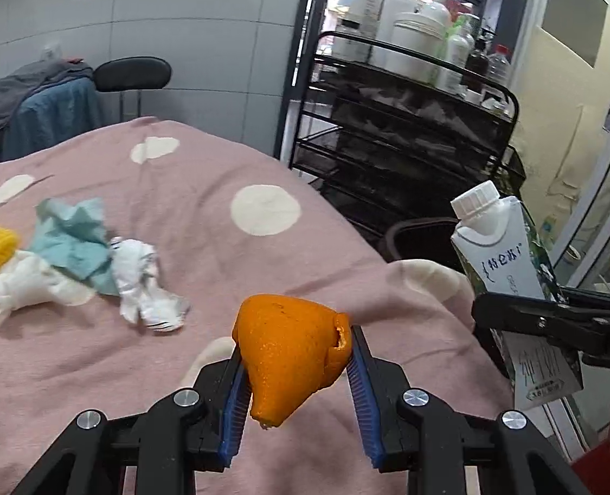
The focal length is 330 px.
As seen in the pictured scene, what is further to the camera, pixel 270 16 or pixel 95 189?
pixel 270 16

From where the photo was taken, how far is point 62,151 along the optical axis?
1.093ft

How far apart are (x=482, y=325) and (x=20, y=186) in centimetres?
45.6

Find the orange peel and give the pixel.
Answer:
[288, 354]

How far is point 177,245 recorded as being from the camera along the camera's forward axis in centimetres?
27.7

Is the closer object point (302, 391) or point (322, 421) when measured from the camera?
point (302, 391)

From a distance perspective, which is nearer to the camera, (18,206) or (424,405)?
(424,405)

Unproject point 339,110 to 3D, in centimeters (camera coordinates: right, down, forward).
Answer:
(8.2, -32.3, 73.6)

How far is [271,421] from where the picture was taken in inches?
2.96

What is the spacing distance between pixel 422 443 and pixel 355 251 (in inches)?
8.77

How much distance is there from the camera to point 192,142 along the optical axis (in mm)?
378

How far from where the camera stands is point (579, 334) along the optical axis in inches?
4.08

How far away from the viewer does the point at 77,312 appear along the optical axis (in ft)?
0.697

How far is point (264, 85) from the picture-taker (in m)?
1.190

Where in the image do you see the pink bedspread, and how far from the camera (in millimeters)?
[204,235], 285 millimeters

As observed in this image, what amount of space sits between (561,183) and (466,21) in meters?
1.579

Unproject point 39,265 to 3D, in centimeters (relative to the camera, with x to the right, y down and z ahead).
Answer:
(-19.7, 1.2, 18.8)

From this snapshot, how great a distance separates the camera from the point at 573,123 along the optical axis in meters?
1.332

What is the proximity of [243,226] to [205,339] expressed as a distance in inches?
4.13
